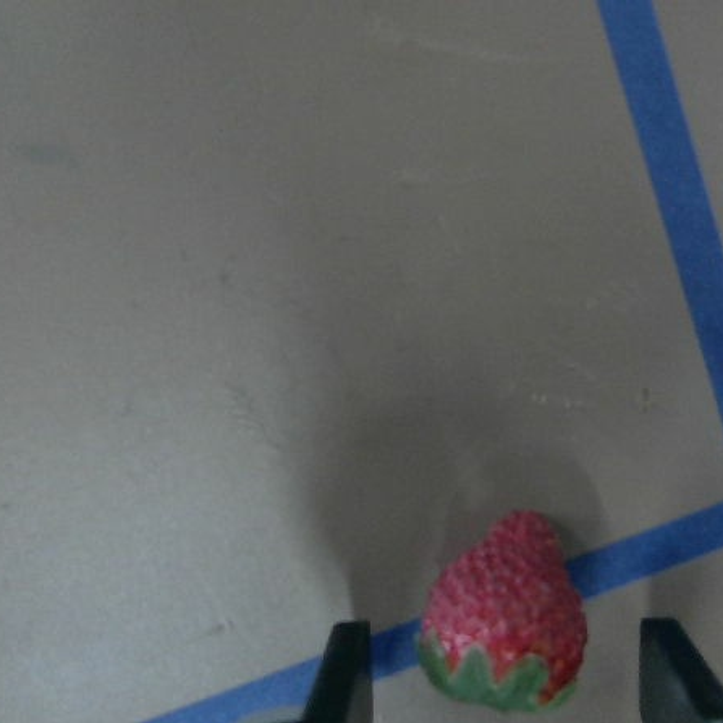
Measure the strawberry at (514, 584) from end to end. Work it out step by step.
Real size ≈ 3.7 cm
Endpoints: (487, 704), (531, 512)
Size in pixels = √((531 − 487)² + (704 − 512)²) = 197 px
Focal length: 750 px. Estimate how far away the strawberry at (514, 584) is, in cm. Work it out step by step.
Distance = focal length × real size ÷ size in pixels = 750 × 3.7 ÷ 197 = 14.1 cm
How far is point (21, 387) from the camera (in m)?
0.141
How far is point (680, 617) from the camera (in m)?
0.162
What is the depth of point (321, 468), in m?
0.148
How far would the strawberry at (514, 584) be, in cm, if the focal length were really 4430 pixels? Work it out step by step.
Distance = focal length × real size ÷ size in pixels = 4430 × 3.7 ÷ 197 = 83.2 cm
